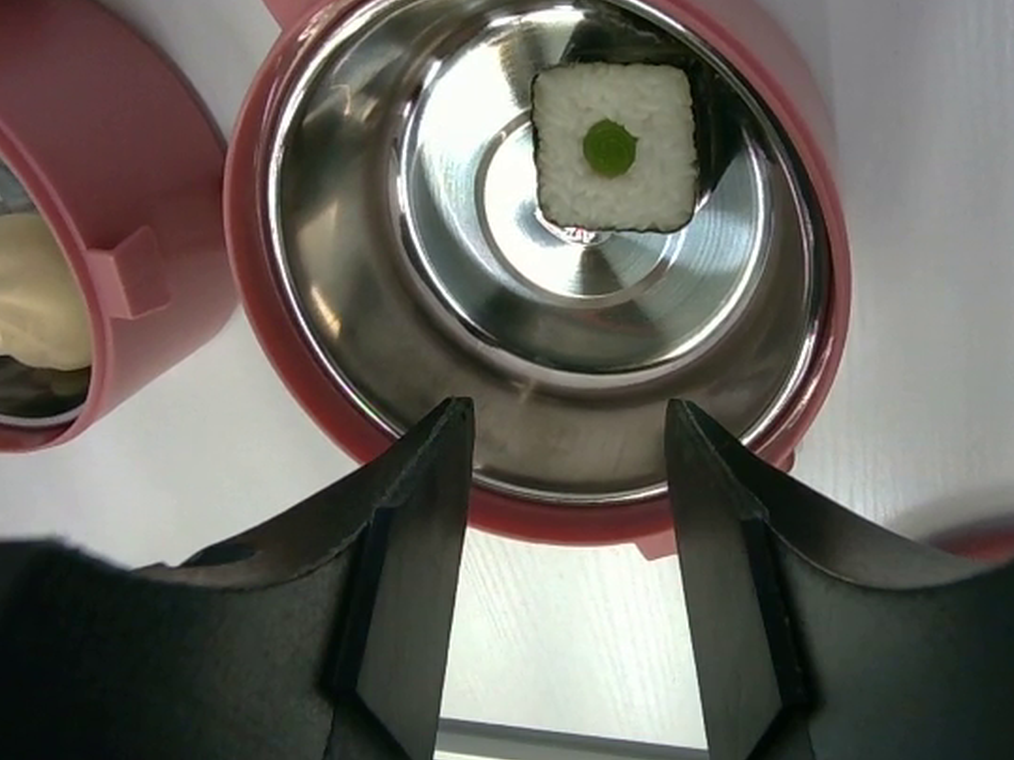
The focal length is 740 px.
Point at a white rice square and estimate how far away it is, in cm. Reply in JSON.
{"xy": [646, 98], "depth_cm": 17.2}
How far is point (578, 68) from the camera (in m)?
0.174
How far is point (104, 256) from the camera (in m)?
0.193
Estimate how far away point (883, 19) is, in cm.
17.6
